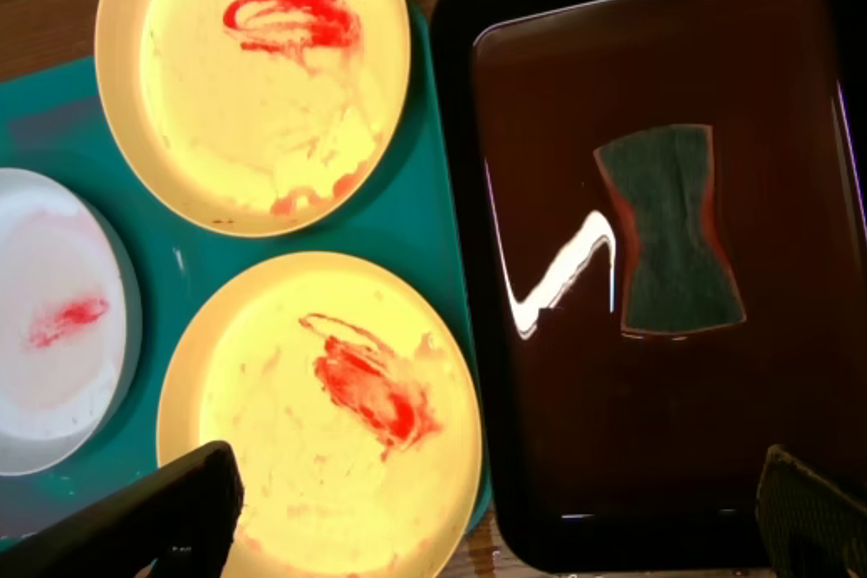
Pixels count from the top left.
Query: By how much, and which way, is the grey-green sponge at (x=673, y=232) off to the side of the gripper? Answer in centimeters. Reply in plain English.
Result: The side-to-side move that centers the gripper on the grey-green sponge at (x=673, y=232) is 8.3 cm to the right.
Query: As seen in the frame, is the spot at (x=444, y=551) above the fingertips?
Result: No.
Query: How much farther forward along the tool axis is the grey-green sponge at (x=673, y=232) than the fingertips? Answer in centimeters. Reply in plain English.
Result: For the fingertips to be even with the grey-green sponge at (x=673, y=232), the arm must advance 17.2 cm.
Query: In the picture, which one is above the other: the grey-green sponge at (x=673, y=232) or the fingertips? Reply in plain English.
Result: In the picture, the grey-green sponge at (x=673, y=232) is above the fingertips.
